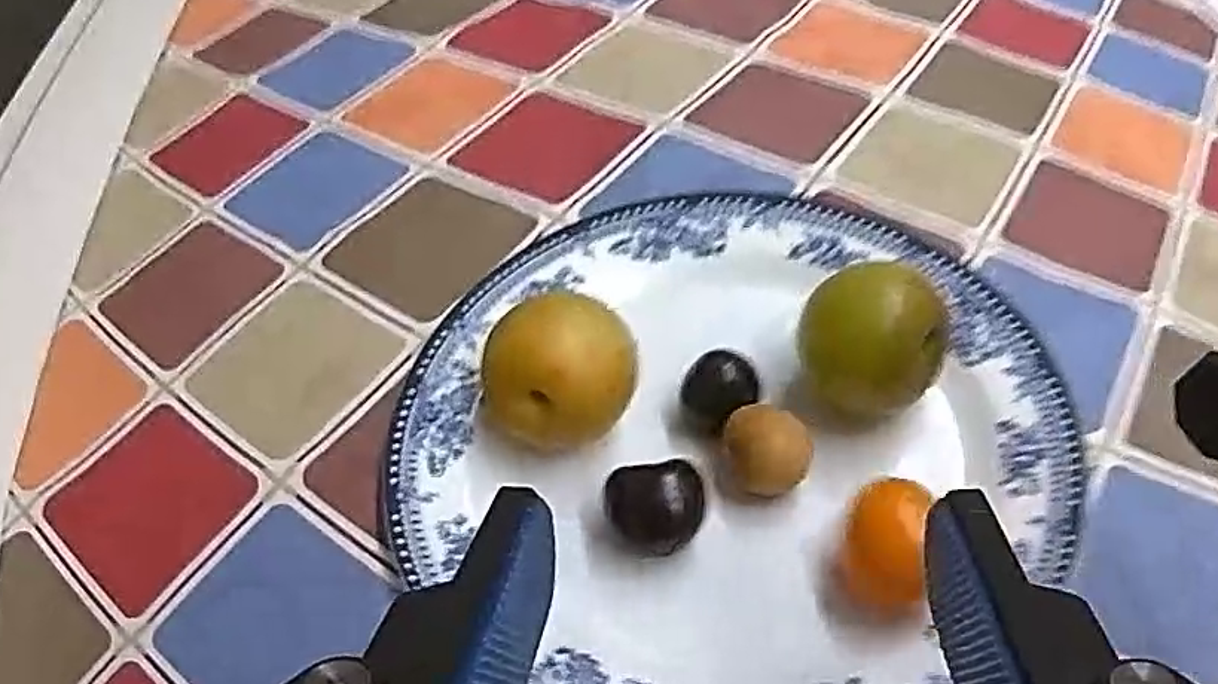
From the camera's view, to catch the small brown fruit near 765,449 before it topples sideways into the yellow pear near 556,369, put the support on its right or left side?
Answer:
left
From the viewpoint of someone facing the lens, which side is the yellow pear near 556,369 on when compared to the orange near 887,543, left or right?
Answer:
right
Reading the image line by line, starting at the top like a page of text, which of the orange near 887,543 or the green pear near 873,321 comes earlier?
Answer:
the green pear
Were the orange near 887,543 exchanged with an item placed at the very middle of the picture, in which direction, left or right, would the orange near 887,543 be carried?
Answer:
left
